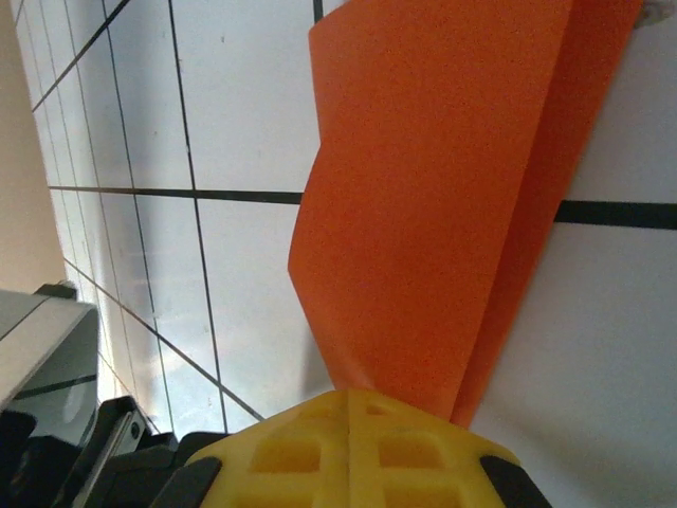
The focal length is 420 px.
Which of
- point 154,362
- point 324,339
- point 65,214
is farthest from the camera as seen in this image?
point 65,214

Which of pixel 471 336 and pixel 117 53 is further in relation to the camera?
pixel 117 53

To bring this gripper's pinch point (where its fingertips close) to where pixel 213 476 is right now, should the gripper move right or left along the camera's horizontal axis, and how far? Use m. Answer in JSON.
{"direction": "left", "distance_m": 0.020}

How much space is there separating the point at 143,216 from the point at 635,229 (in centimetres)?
26.5

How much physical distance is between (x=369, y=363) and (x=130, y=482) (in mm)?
78

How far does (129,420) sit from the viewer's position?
0.151 meters

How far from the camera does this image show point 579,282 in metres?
0.075

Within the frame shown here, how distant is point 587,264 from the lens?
7.3 centimetres

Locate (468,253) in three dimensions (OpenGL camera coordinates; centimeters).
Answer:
(2.6, 0.1, -8.2)

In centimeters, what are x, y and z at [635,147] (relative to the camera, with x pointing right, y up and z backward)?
(4.6, 1.7, -6.5)

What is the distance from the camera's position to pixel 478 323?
84 mm

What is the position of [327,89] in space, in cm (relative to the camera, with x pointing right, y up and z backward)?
(-0.3, 4.2, -10.4)

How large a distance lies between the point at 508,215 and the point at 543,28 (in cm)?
3.0

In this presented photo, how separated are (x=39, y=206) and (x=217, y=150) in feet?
1.980

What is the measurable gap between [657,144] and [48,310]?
0.117 meters

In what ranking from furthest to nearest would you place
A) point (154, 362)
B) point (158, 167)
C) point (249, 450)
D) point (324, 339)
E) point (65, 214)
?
point (65, 214) → point (154, 362) → point (158, 167) → point (324, 339) → point (249, 450)

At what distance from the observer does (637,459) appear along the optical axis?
0.073 m

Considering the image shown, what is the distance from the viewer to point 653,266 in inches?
2.59

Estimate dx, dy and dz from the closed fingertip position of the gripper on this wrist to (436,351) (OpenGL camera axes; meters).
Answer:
(0.020, 0.013, -0.001)

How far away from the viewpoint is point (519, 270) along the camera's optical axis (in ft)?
0.256

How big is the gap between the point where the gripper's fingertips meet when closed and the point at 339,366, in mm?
31

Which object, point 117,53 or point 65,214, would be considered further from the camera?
point 65,214

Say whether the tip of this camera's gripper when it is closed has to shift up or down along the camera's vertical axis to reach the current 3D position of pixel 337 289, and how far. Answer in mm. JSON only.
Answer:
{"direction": "up", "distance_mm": 26}

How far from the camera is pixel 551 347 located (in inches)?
3.18

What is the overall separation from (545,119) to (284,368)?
12.9 cm

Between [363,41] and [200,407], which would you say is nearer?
[363,41]

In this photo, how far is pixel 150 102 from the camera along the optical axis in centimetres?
21.8
